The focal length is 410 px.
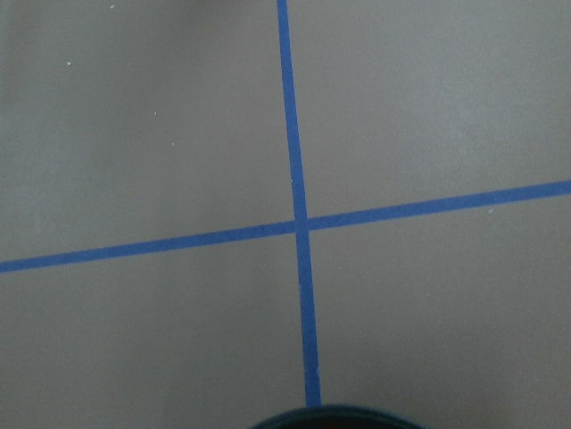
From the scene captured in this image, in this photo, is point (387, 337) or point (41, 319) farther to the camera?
point (41, 319)

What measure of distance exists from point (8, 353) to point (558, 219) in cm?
42.1

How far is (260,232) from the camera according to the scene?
32.0cm

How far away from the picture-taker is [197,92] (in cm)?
39.1

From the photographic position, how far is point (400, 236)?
0.294m

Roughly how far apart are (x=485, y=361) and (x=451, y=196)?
0.112 meters

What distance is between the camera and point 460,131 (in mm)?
314

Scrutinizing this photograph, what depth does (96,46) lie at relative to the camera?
0.452 meters

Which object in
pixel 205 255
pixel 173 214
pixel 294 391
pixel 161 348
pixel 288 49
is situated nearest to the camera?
pixel 294 391

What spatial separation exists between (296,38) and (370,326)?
27.0 centimetres

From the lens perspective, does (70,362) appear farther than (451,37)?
No

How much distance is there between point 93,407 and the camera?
0.968 feet

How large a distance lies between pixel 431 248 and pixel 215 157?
0.191 meters

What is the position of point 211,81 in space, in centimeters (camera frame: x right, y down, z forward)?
(-7.0, -12.5, 39.3)

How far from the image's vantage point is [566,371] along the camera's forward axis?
241 millimetres

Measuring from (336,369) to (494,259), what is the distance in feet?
0.418

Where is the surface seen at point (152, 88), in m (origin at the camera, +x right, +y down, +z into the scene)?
(-0.132, -0.123, 0.407)

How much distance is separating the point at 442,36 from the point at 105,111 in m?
0.323

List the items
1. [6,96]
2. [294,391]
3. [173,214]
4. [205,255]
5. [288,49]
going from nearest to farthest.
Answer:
[294,391]
[205,255]
[173,214]
[288,49]
[6,96]

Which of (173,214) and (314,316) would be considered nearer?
(314,316)

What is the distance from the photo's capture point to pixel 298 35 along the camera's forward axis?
39.0 centimetres

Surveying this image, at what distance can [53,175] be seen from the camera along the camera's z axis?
392 mm

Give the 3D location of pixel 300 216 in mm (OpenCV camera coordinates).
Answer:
(11, 3, 317)
